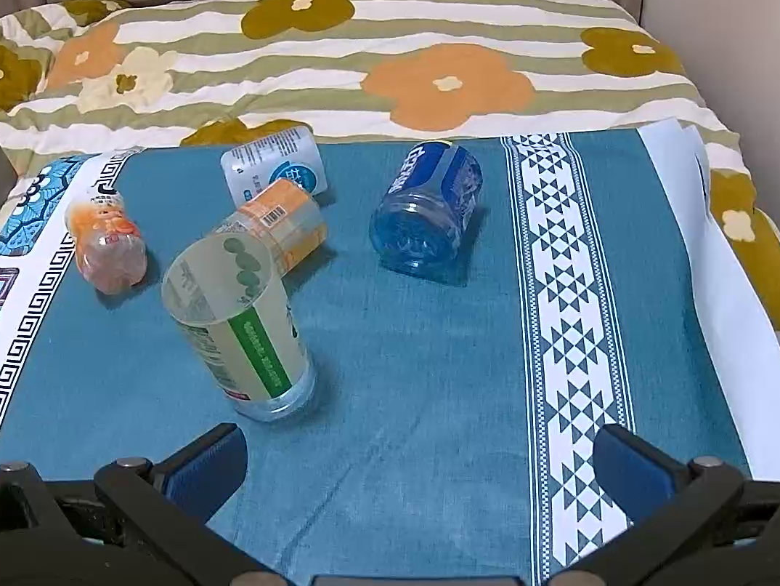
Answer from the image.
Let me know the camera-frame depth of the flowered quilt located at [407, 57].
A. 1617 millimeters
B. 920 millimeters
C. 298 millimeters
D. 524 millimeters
B.
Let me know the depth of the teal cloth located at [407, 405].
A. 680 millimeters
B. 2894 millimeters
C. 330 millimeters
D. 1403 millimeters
C.
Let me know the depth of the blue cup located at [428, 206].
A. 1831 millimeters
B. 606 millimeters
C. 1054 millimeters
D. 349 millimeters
D.
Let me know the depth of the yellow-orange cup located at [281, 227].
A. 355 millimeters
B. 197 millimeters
A.
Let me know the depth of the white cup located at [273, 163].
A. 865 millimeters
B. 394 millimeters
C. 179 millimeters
B.
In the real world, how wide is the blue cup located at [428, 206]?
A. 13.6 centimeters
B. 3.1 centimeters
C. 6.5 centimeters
C.
